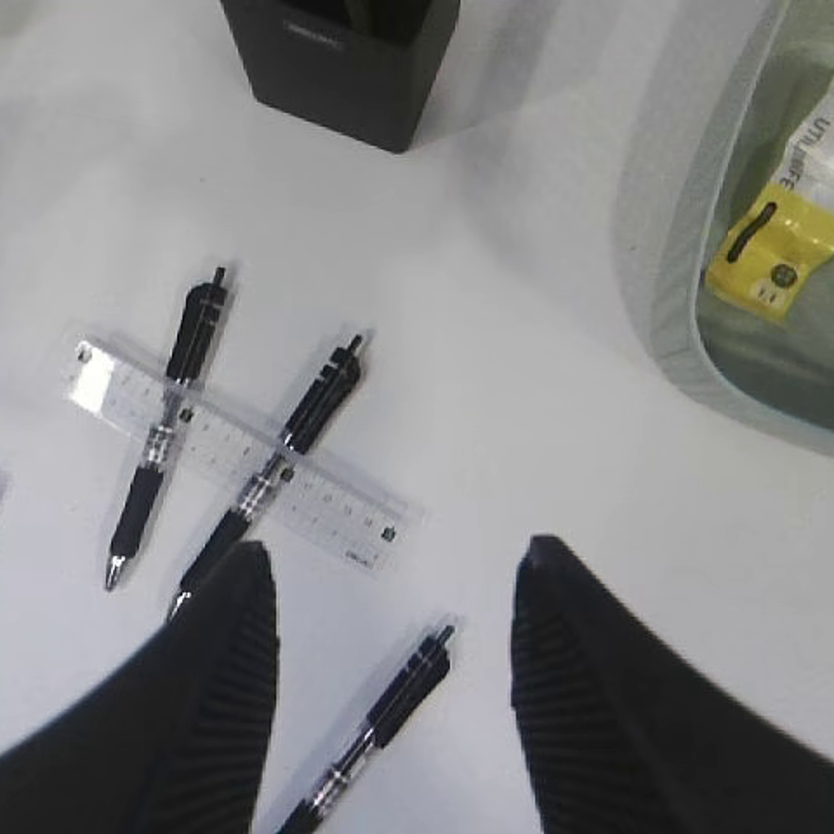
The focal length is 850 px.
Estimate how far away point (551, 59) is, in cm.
38.9
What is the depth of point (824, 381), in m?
0.372
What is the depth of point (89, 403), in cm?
37.3
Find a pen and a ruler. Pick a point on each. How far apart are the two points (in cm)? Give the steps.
Pen: pixel (207, 296), depth ≈ 36.9 cm
Ruler: pixel (350, 516), depth ≈ 35.9 cm
Offset across the image ≈ 11.3 cm
Depth offset = 36.9 - 35.9 = 1.0 cm
Total distance = √(offset across the image² + depth offset²) = √(11.3² + 1.0²) = 11.3 cm
